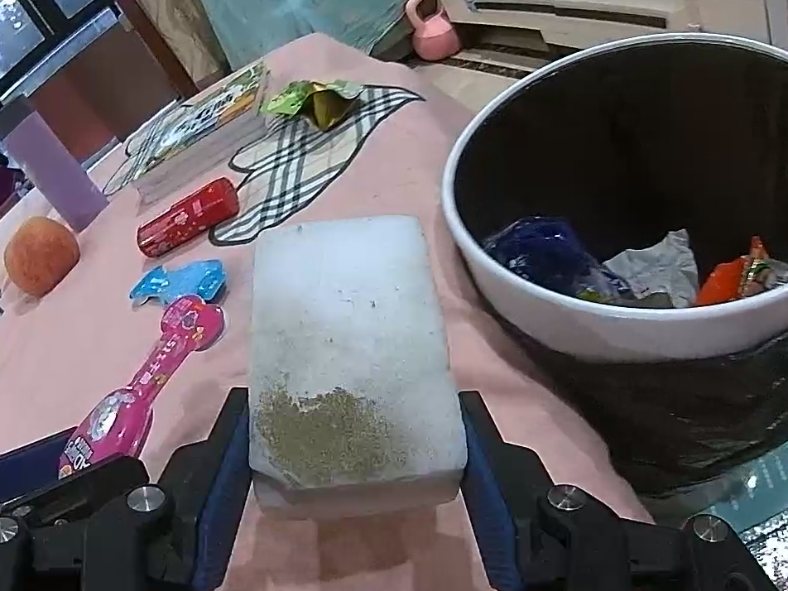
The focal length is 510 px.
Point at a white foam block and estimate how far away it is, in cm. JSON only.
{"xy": [351, 390], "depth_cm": 10.7}
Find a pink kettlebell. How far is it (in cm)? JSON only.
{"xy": [434, 35], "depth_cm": 161.6}
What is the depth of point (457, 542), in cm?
13.9
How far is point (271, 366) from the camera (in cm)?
11.2
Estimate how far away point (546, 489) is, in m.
0.080
